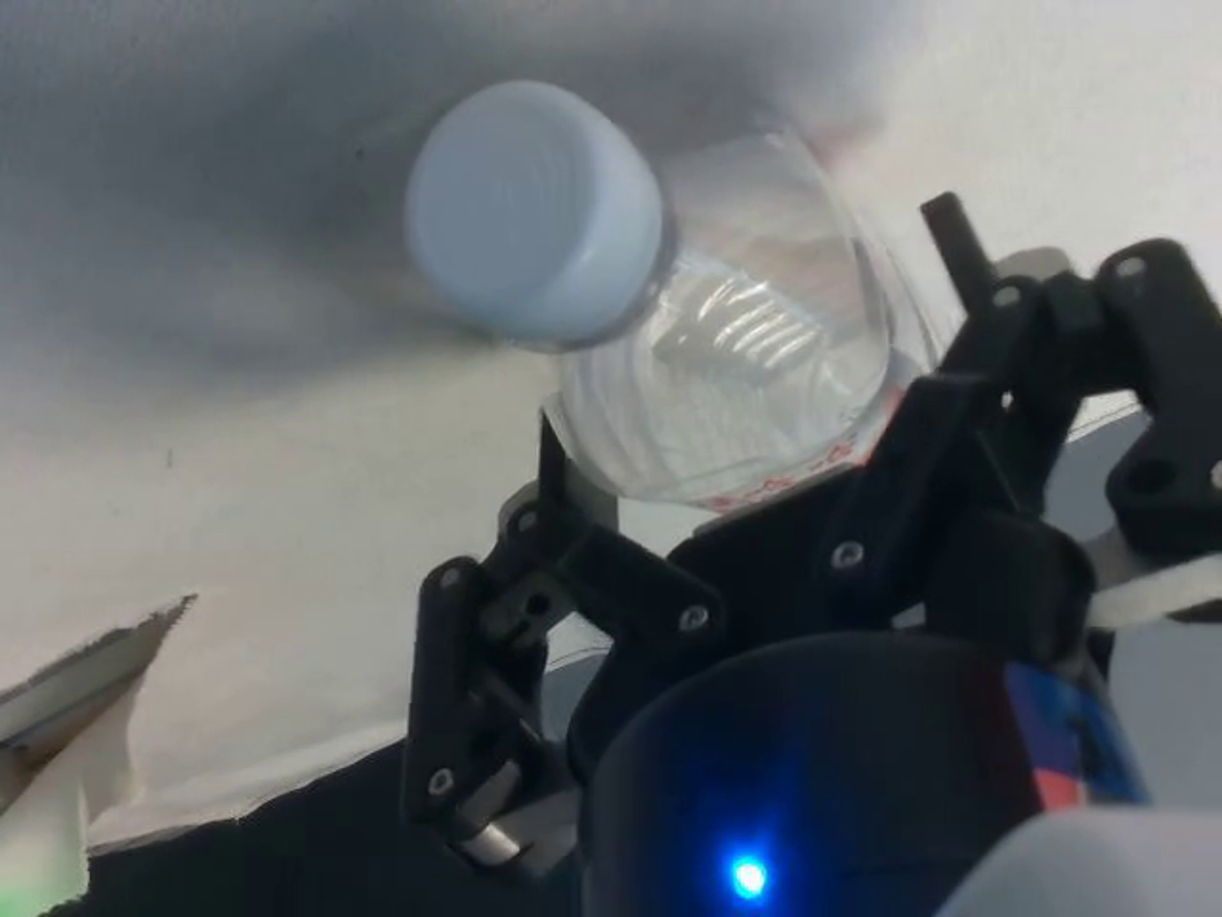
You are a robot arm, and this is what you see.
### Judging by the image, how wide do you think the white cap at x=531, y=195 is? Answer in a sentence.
The white cap at x=531, y=195 has a width of 34 millimeters.

